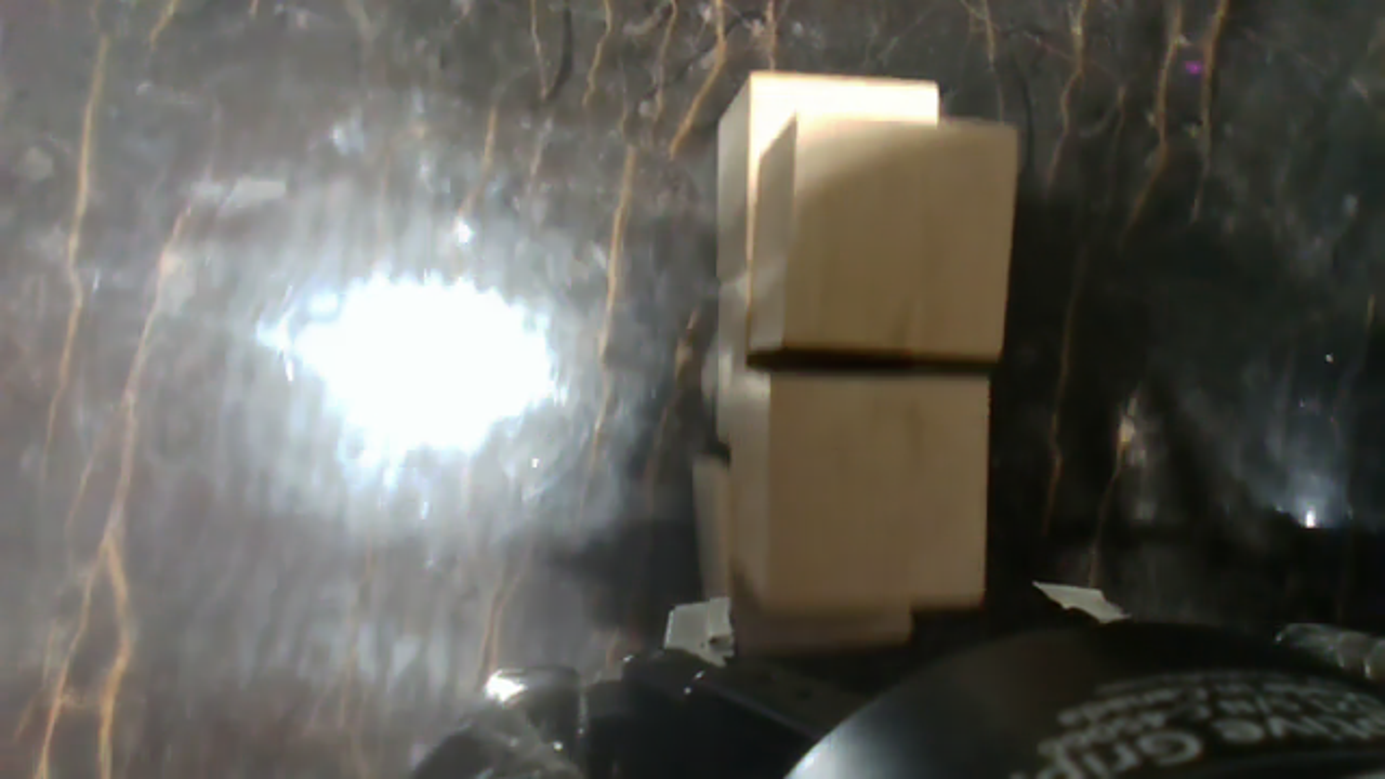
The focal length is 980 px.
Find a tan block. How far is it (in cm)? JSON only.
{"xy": [888, 193], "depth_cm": 20.5}
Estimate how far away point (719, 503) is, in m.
0.258
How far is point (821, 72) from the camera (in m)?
0.301
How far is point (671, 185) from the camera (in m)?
0.295
